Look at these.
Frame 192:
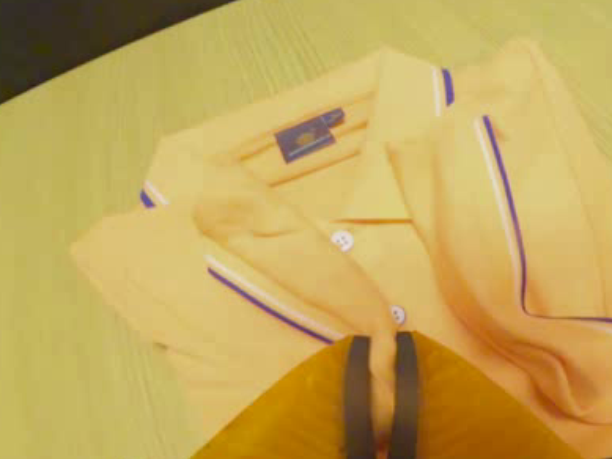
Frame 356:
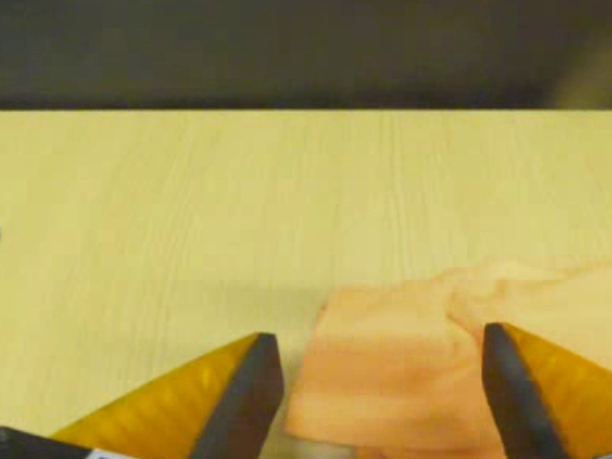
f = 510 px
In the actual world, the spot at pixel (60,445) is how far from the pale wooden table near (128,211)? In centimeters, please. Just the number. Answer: 30.9
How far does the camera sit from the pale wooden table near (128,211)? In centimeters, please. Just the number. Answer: 37.3
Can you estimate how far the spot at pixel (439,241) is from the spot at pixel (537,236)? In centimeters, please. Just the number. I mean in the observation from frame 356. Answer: 6.5
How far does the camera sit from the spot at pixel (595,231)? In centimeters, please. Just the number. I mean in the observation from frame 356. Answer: 29.8
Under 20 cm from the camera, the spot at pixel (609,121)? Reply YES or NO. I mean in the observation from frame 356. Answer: NO
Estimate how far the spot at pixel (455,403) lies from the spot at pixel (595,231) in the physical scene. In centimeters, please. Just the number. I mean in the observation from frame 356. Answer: 16.7
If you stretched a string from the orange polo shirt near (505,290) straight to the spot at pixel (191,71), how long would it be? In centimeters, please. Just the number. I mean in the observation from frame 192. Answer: 31.1
